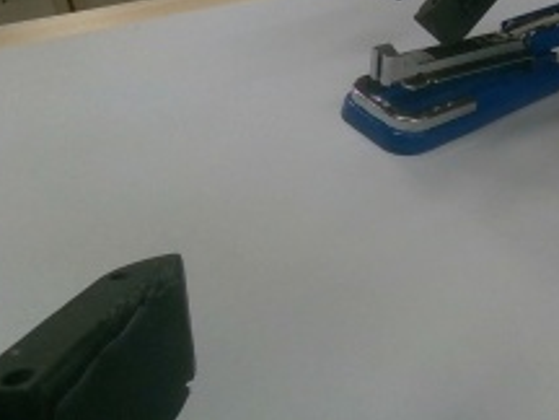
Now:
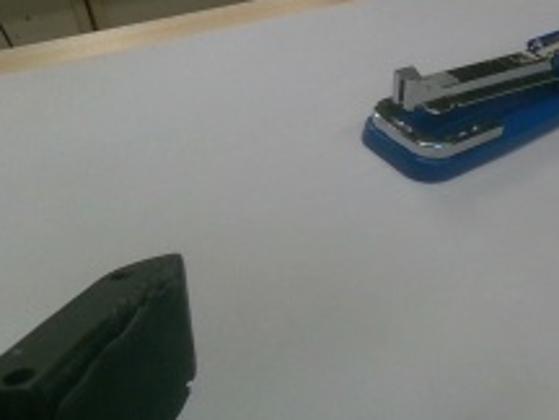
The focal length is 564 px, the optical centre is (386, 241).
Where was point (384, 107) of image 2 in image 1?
[363, 84]
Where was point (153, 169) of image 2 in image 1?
[138, 143]
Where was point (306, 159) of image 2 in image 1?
[287, 134]
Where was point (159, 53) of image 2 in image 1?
[141, 32]
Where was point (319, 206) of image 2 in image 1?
[300, 177]
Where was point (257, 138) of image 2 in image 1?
[239, 114]
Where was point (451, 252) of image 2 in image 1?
[426, 220]
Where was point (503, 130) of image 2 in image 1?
[476, 107]
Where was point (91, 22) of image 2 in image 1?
[69, 3]
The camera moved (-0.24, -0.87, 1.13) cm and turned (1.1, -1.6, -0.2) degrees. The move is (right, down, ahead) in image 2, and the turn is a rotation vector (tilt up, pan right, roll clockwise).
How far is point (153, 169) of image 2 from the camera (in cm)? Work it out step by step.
Match in image 1: (138, 143)
Lens distortion: small
With the camera's turn undone = (138, 143) rotated by (-1.1, 1.6, 0.2) degrees = (158, 154)
Disparity in y = 154 − 169 = -15 px
Pixels from centre = 154 − 241 = -87 px
Depth = (focal length × move down − pixels from centre × move ahead) ÷ disparity = (564 × (-0.87) − (-87) × 1.13) ÷ (-15) = (-490.68 − (-98.31)) ÷ (-15) = -392.37 ÷ (-15) = 26.2 cm
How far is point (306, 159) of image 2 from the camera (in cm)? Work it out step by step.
Match in image 1: (287, 134)
Lens distortion: small
With the camera's turn undone = (287, 134) rotated by (-1.1, 1.6, 0.2) degrees = (304, 145)
Disparity in y = 145 − 159 = -14 px
Pixels from centre = 145 − 241 = -96 px
Depth = (focal length × move down − pixels from centre × move ahead) ÷ disparity = (564 × (-0.87) − (-96) × 1.13) ÷ (-14) = (-490.68 − (-108.48)) ÷ (-14) = -382.2 ÷ (-14) = 27.3 cm
